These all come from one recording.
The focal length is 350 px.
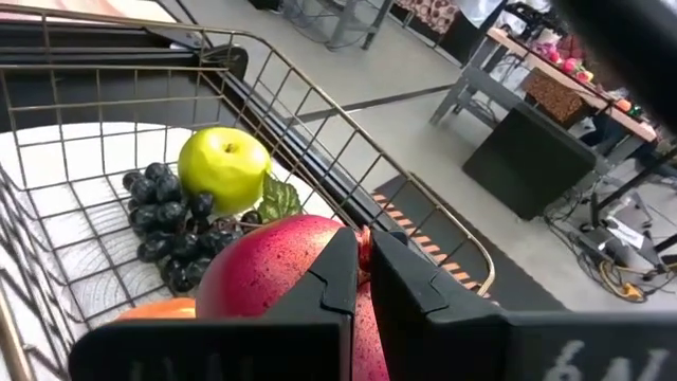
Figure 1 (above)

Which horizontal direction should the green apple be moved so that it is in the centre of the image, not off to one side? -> Right
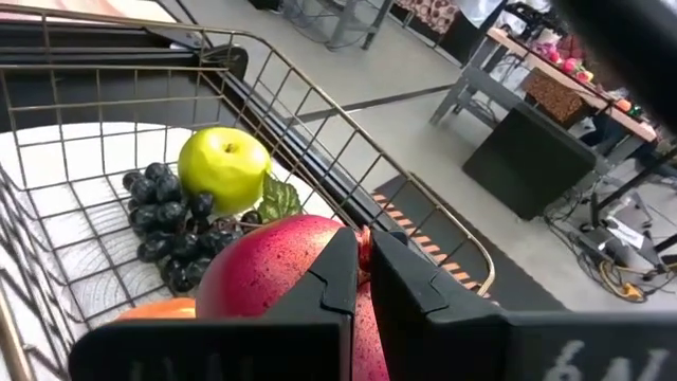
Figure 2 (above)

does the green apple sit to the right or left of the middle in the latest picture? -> Left
